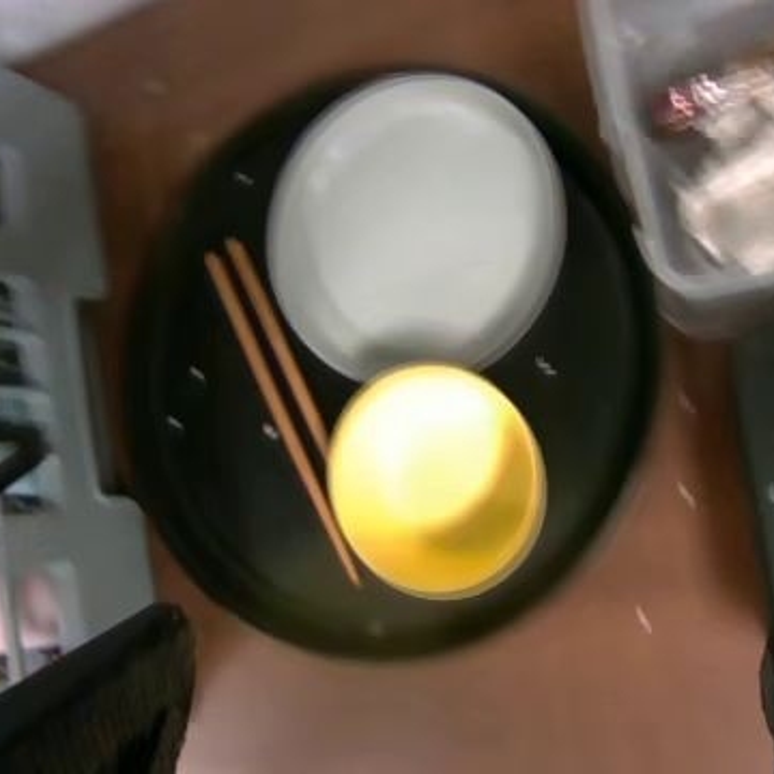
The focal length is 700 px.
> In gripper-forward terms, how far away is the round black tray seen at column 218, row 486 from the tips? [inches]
12.9 in forward.
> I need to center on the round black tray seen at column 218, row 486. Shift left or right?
Left.
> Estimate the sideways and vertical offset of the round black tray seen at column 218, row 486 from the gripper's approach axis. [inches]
6.9 in left, 7.4 in down.
